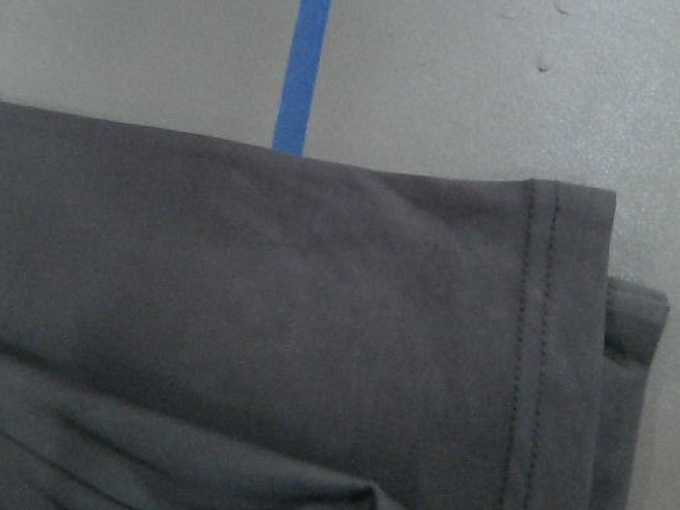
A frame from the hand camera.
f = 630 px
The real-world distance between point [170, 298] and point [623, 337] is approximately 0.127 m.
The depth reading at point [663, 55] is 0.191 m.
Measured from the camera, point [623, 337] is 0.171 m away.
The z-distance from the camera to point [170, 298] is 0.185 m.
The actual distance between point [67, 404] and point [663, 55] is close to 0.204 m.
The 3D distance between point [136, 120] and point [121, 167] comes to 0.017 m.
